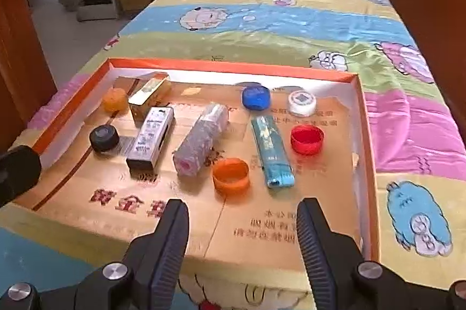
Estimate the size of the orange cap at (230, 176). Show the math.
Real span ≈ 3.4 cm
Edge pixels: (228, 157), (234, 197)
Span in pixels = √((234 − 228)² + (197 − 157)²) = 40 px
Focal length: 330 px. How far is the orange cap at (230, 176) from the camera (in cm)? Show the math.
Depth = focal length × real span ÷ span in pixels = 330 × 3.4 ÷ 40 = 28.1 cm
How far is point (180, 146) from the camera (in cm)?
28.0
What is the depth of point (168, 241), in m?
0.094
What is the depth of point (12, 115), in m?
0.333
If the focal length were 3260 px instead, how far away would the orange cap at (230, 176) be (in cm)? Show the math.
Depth = focal length × real span ÷ span in pixels = 3260 × 3.4 ÷ 40 = 277.1 cm
